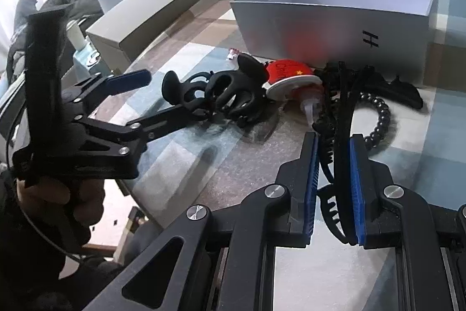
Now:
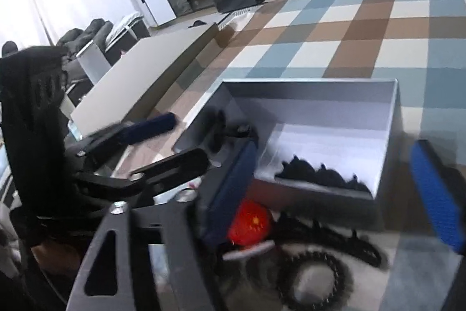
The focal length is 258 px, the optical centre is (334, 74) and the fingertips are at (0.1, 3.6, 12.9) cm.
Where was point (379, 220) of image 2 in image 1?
[420, 74]
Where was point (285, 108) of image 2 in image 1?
out of view
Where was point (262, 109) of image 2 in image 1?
out of view
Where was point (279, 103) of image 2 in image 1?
out of view
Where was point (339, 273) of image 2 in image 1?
[384, 111]
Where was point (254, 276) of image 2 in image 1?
[298, 113]
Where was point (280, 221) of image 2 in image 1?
[325, 70]
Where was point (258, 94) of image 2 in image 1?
out of view
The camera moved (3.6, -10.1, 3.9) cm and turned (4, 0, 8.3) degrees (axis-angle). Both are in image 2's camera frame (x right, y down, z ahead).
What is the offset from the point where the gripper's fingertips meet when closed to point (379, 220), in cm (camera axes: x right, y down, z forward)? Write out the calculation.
Match in image 1: (420, 74)
Lens distortion: too large to triangulate
Depth: about 14.4 cm
Right of the camera: about 2.9 cm
Down from the camera: about 9.3 cm
Offset = (right, down, depth) - fingertips = (2.9, 9.3, 14.4) - (0.1, 3.6, 12.9) = (2.8, 5.7, 1.5) cm
Between the fingers? no
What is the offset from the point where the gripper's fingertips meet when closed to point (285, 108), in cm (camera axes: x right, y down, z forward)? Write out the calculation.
Match in image 1: out of view, so can't triangulate
Depth: about 24.9 cm
Right of the camera = (x - centre x) * depth / focal length = (285 - 334) * 24.9 / 258 = -4.7 cm
Down from the camera = (y - centre y) * depth / focal length = (108 - 74) * 24.9 / 258 = 3.3 cm
Offset = (right, down, depth) - fingertips = (-4.7, 3.3, 24.9) - (0.1, 3.6, 12.9) = (-4.8, -0.3, 12.0) cm
Between the fingers? no
